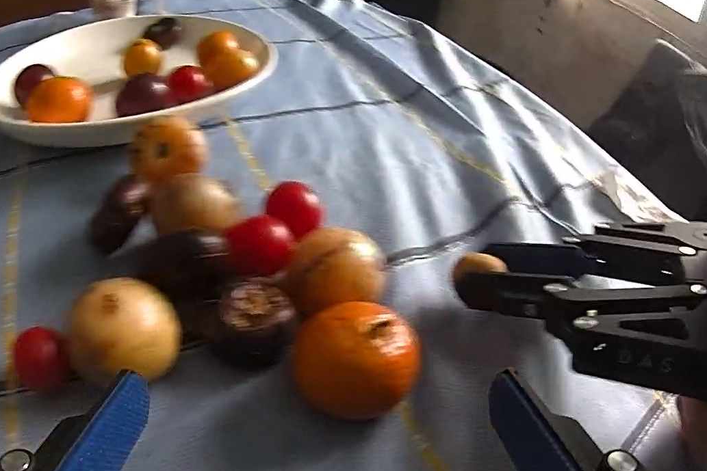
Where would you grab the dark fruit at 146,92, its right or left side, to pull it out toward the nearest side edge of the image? Left.
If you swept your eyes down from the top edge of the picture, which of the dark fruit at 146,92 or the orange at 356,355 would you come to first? The dark fruit.
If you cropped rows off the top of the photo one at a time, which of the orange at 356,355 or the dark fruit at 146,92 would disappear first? The dark fruit.
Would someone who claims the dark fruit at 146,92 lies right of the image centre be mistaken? Yes.
